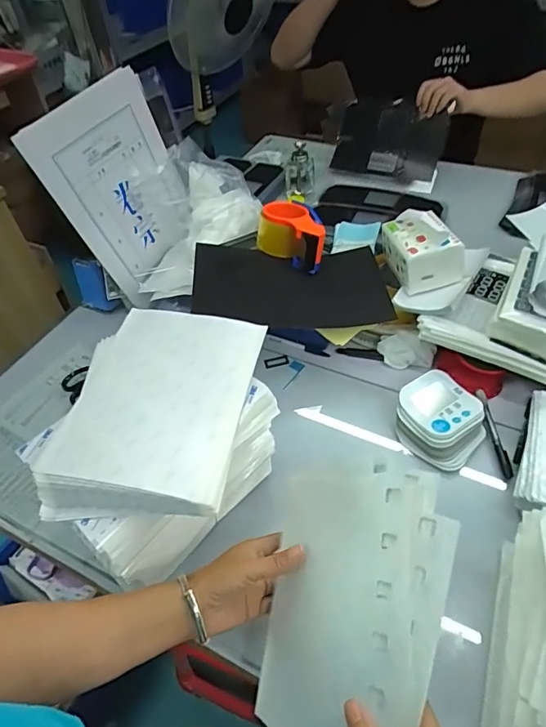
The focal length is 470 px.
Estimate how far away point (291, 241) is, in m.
0.779
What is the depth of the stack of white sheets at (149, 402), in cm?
49.6
